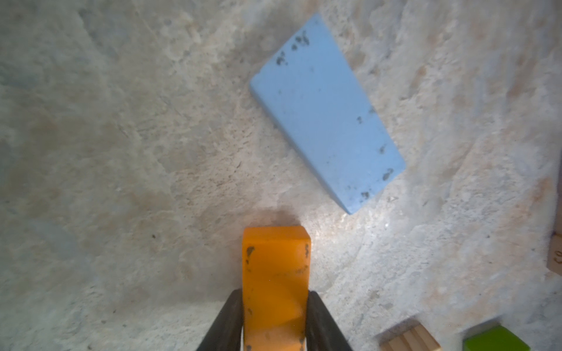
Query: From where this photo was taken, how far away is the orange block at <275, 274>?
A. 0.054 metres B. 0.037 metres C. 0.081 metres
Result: C.
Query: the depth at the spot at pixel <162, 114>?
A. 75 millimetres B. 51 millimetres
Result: A.
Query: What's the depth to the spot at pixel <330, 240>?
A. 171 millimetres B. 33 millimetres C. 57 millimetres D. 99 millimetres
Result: D.
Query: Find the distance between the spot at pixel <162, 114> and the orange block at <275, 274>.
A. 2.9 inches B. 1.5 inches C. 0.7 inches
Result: A.
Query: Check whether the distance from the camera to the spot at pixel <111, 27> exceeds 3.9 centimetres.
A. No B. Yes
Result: B.
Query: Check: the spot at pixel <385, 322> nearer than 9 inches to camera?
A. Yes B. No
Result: A.
